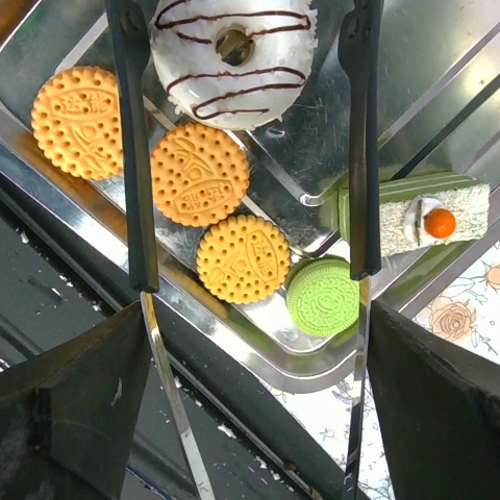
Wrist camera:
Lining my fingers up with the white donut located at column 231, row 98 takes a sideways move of one centimetre to the left.
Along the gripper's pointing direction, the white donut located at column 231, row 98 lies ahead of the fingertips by eight centimetres.
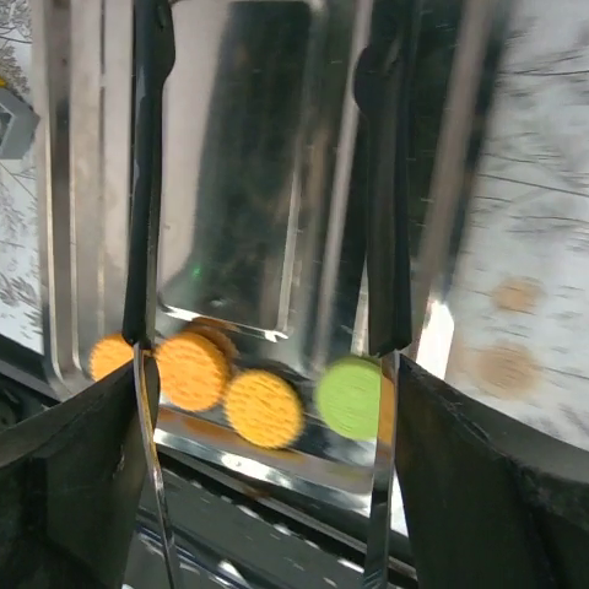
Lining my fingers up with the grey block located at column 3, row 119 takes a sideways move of sixteen centimetres to the left.
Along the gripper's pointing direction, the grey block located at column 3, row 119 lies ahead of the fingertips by twenty-one centimetres.
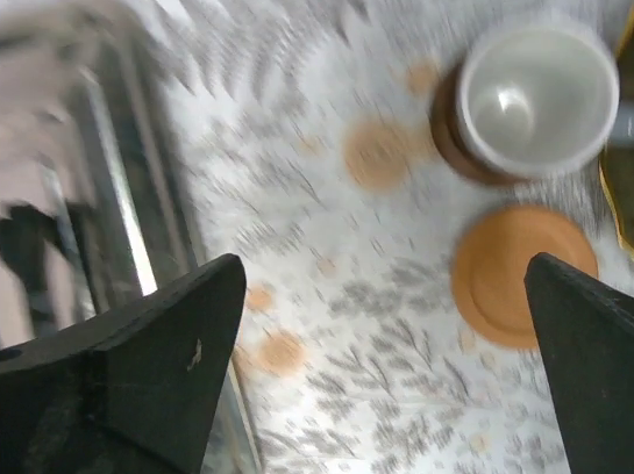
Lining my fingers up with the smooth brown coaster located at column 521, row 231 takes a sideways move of eight centimetres to the right.
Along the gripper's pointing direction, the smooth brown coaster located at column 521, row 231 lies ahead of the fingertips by eleven centimetres.
